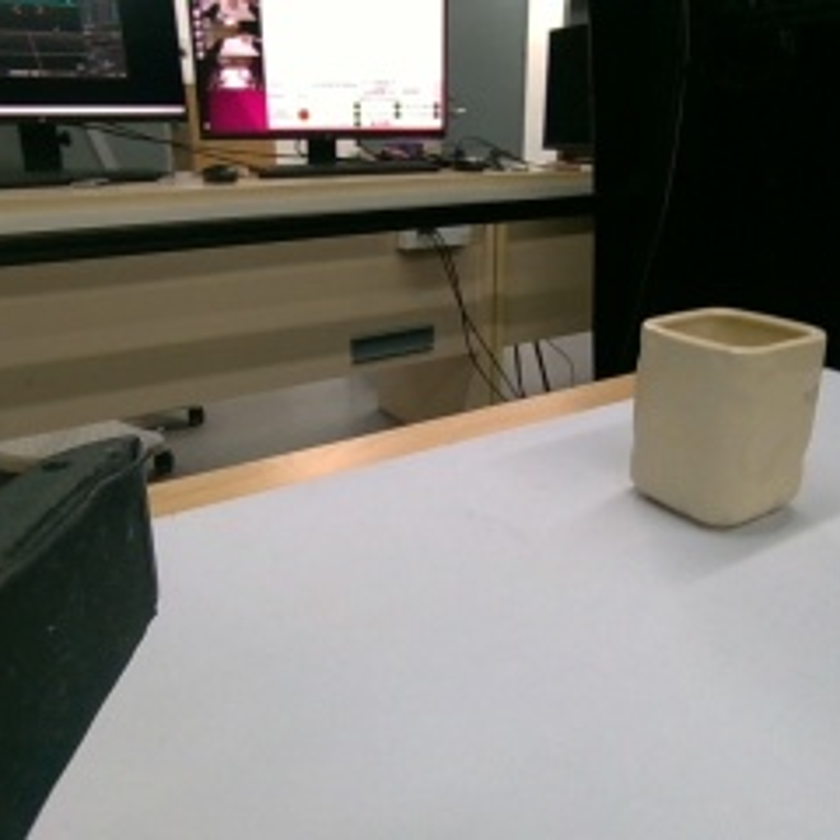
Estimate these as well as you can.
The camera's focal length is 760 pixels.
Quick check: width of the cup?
Roughly 9.8 cm.
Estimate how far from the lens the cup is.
Its depth is about 39.1 cm.
